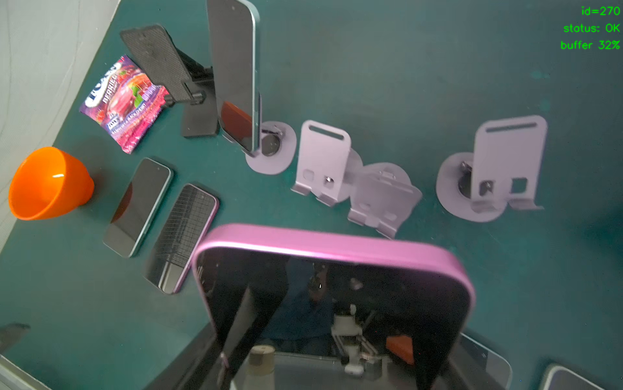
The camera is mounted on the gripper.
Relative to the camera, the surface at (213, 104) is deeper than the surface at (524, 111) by 8.9 centimeters.
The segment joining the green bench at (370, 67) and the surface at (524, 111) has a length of 21.7 centimeters.
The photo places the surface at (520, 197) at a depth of 21.8 centimeters.
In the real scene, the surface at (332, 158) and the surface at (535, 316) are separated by 27.6 centimeters, point to point.
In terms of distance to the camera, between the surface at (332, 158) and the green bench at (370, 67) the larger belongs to the green bench at (370, 67).
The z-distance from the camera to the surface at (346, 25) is 37.5 centimeters.
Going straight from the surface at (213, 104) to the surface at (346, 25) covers 26.1 centimeters.
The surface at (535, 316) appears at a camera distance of 24.0 centimeters.
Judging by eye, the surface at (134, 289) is 33.9 centimeters from the camera.
